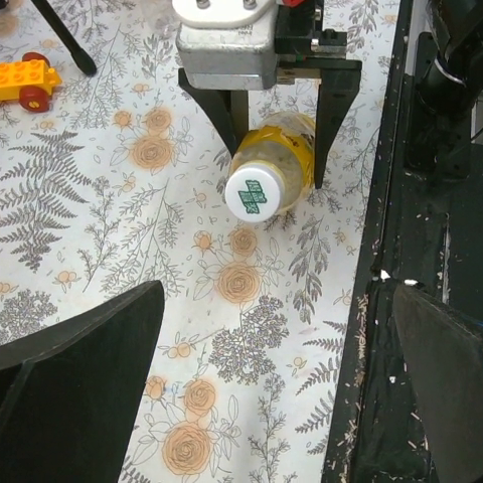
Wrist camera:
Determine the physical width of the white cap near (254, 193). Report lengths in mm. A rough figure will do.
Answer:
The white cap near (254, 193) measures 32 millimeters across.
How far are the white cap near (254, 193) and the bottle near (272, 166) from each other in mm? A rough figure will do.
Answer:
Between the white cap near (254, 193) and the bottle near (272, 166), the distance is 17 millimeters.
